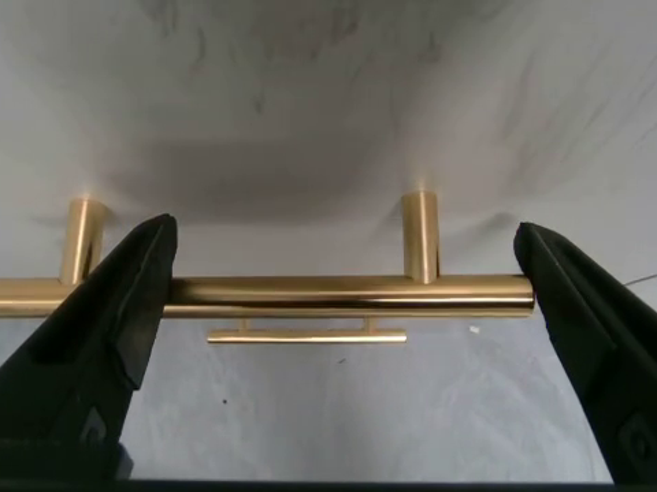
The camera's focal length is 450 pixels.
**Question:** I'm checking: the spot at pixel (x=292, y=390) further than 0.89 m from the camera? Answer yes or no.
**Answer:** no

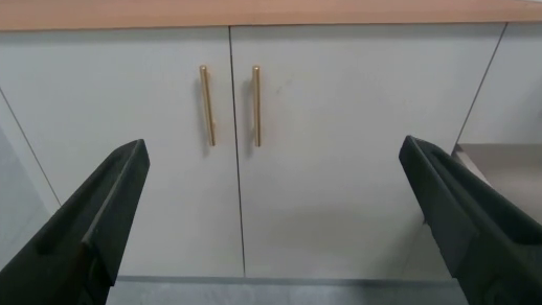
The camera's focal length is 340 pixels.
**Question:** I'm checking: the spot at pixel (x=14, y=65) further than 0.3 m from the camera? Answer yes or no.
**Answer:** yes

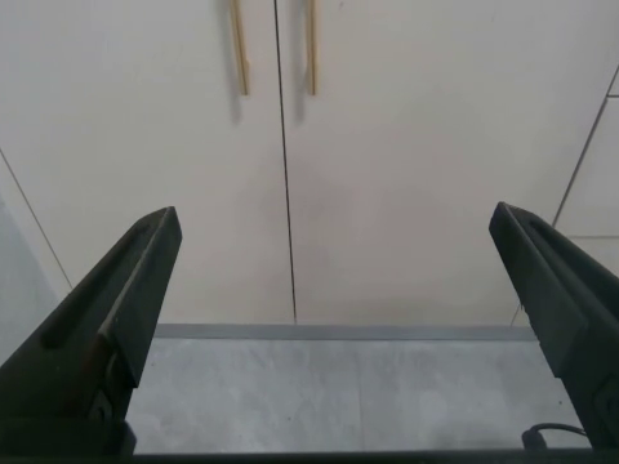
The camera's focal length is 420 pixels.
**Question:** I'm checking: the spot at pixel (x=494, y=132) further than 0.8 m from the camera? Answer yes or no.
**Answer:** no

